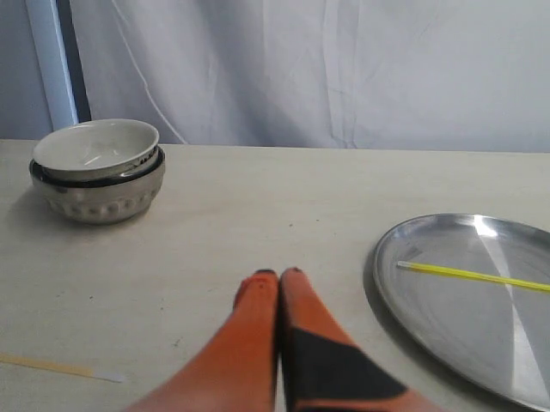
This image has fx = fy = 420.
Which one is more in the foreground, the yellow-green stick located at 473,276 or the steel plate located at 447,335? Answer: The steel plate
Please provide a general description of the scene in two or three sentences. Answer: Nested bowls stand towards the back left, and a metallic plate holding a thin stick lies on the right. Another thin stick lies at the lower left, and pale fabric hangs in the background. The gripper's orange and black fingers extend into view from the bottom.
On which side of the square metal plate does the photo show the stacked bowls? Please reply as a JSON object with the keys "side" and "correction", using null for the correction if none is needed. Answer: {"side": "left", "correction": "The metal plate is round, not square."}
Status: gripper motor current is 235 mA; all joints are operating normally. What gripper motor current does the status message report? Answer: 235 mA
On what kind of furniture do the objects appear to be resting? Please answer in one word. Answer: Table
